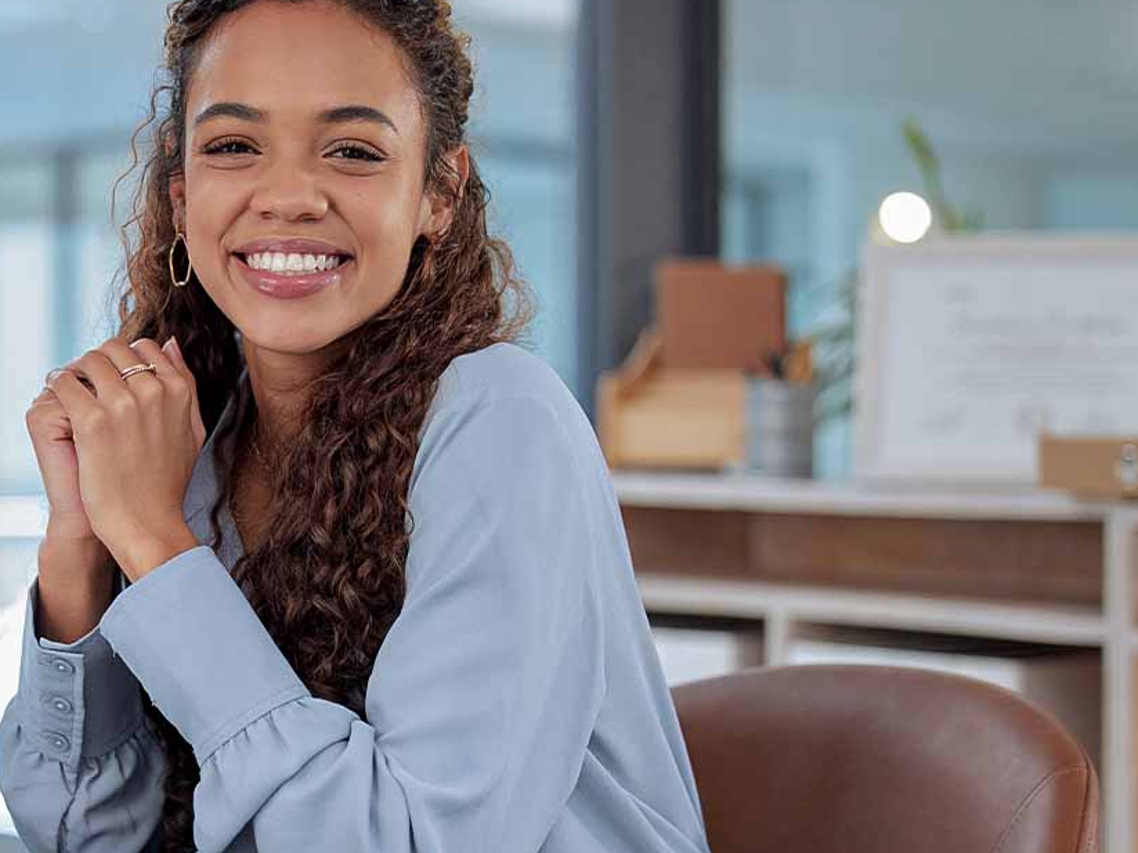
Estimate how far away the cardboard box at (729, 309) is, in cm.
299.8
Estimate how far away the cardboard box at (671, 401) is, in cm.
298.0
